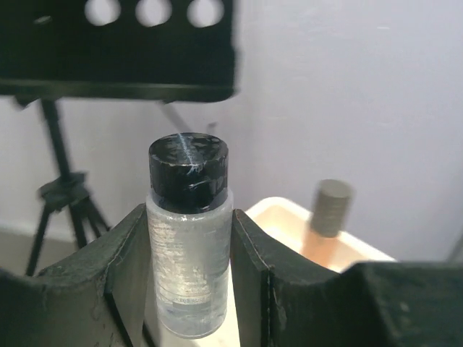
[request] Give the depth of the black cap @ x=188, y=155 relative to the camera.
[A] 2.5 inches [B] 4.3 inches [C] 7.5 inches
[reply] B
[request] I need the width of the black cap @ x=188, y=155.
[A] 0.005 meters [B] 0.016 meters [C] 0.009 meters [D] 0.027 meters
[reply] D
